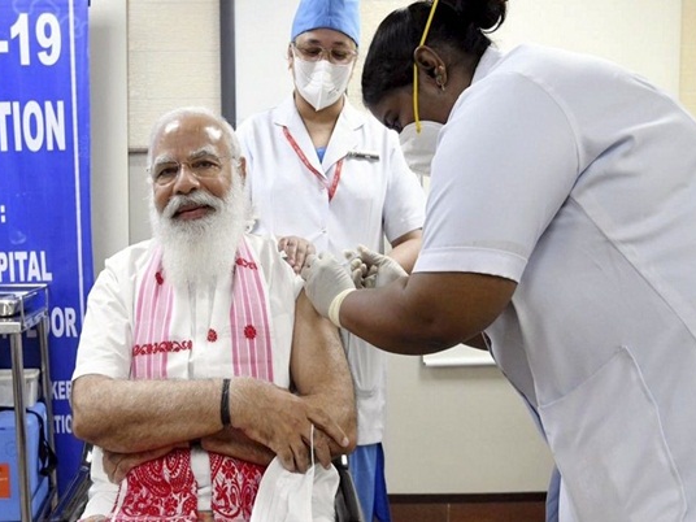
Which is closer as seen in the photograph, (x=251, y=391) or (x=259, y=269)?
(x=251, y=391)

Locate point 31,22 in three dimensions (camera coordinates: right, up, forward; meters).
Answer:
(-1.26, 0.95, 2.29)

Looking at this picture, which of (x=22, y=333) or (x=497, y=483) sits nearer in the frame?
(x=22, y=333)

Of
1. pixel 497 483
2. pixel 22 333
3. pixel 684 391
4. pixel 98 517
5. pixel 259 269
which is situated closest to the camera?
pixel 684 391

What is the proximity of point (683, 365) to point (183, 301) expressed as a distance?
1.18 m

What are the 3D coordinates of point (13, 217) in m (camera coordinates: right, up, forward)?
(-1.35, 0.18, 2.33)

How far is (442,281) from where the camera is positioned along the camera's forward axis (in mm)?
818

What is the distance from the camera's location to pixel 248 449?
4.74 ft

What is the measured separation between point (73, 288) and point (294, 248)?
3.93 feet

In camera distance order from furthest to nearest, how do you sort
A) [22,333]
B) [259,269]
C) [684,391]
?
[22,333]
[259,269]
[684,391]

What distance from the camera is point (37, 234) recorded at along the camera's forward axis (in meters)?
2.34

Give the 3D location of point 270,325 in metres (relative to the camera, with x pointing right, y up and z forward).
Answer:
(-0.21, -0.17, 1.59)

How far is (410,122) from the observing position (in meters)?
1.04

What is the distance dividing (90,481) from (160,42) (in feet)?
6.15

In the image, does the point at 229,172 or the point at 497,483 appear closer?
the point at 229,172

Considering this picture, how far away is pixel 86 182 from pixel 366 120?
1188 millimetres

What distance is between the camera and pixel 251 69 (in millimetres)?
2575

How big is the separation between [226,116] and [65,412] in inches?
56.3

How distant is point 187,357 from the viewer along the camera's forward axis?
1524mm

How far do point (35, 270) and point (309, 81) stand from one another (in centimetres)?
139

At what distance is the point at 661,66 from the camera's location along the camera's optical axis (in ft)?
9.30

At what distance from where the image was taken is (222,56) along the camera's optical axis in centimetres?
256

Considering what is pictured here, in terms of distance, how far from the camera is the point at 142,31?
100 inches
